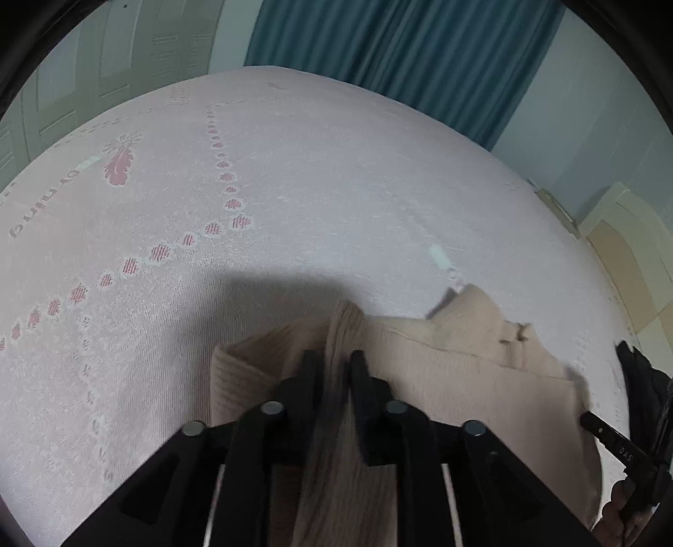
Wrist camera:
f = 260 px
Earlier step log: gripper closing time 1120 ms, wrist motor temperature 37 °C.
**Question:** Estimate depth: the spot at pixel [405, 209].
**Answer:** about 30.1 centimetres

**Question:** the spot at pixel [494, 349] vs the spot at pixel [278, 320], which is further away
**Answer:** the spot at pixel [494, 349]

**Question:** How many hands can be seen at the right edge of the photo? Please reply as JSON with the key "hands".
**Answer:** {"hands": 1}

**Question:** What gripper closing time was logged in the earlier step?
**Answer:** 1120 ms

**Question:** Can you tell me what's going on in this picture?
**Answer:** A black gripper is over a beige ribbed garment lying on a pale bed with a pink pattern, while a hand holds another black device at the right.

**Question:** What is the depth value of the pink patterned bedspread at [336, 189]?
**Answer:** about 27.8 centimetres

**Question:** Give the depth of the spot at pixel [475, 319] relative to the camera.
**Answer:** about 20.1 centimetres

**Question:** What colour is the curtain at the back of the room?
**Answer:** The curtain is a dark teal blue.

